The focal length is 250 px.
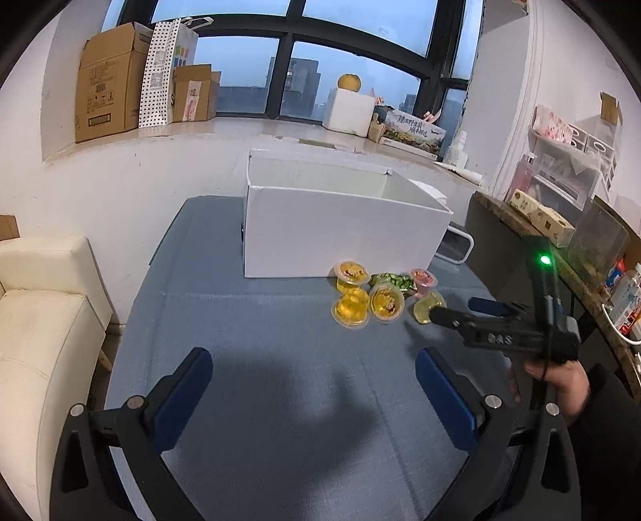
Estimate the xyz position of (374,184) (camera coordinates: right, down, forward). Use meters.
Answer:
(0.120, -0.190, 0.469)

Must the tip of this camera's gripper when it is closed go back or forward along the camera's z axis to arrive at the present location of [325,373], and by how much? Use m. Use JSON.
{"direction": "forward", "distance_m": 0.089}

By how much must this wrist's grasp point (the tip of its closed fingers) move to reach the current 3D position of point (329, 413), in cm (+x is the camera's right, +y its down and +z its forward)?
(1.2, 8.2, 5.8)

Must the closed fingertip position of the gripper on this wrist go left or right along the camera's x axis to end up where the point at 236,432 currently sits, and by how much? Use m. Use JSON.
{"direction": "left", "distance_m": 0.062}

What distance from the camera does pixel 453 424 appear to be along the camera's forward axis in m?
0.066

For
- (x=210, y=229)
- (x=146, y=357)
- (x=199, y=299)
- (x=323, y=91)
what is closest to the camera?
(x=146, y=357)

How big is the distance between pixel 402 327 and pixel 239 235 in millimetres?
275

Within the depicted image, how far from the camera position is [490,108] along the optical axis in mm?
579

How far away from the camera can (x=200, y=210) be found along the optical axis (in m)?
0.417

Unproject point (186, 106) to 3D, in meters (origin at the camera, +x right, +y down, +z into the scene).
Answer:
(-0.432, -0.571, 0.592)

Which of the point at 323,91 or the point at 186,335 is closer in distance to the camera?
the point at 186,335

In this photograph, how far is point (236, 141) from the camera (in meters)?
0.462

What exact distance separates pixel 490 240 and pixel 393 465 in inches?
39.95

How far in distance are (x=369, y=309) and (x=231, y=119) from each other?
2.831 feet

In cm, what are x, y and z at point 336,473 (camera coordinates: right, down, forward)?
(1.6, 15.2, 14.6)

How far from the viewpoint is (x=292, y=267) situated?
305 mm

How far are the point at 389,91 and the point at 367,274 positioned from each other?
3.659 feet

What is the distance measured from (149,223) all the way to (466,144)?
3.697 feet

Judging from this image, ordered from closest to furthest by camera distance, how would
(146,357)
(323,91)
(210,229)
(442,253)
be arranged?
(146,357) → (210,229) → (442,253) → (323,91)

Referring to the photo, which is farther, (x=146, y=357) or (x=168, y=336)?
(x=168, y=336)

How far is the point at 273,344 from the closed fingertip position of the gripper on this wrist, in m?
0.116

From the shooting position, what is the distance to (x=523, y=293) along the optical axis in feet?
3.161

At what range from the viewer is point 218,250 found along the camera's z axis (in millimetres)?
331

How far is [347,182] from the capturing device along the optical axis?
454 mm

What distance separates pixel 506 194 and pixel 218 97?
1234 mm

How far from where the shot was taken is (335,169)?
43.2 centimetres

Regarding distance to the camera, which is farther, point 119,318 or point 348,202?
point 119,318
